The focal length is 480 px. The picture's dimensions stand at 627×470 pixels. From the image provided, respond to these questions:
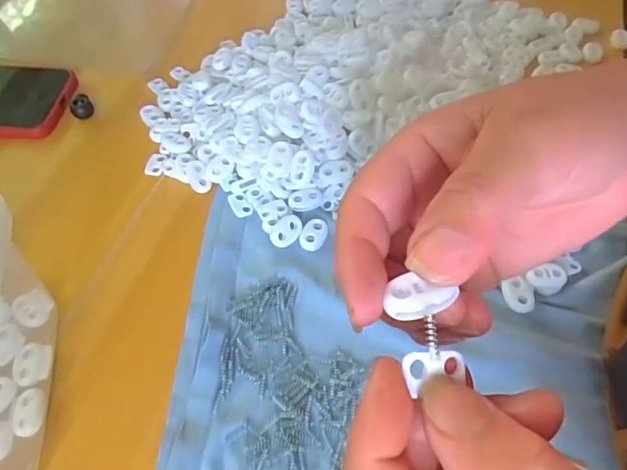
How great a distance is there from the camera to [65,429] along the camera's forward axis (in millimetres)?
233

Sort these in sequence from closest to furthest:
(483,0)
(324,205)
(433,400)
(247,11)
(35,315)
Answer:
(433,400)
(35,315)
(324,205)
(483,0)
(247,11)

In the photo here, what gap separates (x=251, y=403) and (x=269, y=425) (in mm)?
14

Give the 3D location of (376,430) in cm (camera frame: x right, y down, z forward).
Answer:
(1.5, 4.7, 11.6)

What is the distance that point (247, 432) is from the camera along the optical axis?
23.2cm

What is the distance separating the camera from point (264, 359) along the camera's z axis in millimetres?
253

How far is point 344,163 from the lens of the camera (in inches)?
12.07

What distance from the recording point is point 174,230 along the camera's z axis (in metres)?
0.30

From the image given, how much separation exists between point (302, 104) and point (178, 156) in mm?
91

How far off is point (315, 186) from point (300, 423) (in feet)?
0.47

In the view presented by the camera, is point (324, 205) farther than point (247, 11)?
No

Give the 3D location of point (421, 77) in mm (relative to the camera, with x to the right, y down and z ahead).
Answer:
(72, -106, 321)

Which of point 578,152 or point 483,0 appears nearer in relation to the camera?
point 578,152

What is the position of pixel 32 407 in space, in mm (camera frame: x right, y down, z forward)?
(-138, 85, 235)

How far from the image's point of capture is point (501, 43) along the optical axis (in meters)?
0.40

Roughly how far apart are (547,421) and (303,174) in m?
0.21

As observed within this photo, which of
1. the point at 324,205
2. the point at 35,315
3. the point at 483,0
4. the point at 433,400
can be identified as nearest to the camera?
the point at 433,400

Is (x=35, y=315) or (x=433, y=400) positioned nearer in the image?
(x=433, y=400)

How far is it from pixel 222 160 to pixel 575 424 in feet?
0.82

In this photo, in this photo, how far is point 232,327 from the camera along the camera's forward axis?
262 mm

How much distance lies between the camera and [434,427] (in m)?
0.12

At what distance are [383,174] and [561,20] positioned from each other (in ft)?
1.19

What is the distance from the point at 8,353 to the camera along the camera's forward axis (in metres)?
0.25
